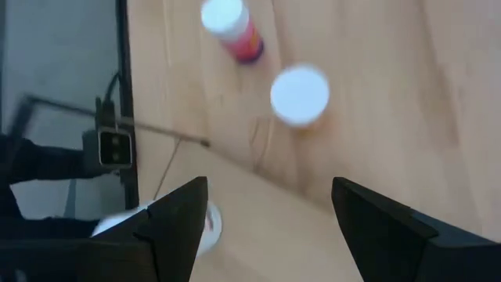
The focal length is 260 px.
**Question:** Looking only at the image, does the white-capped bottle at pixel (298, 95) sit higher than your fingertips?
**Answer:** yes

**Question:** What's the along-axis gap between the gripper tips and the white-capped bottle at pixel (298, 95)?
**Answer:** 10.0 cm

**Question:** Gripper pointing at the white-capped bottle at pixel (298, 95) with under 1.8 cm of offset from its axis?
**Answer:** no

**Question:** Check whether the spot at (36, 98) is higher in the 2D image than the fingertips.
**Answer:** yes

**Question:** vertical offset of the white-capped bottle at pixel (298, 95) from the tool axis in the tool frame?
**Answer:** up: 2.2 cm

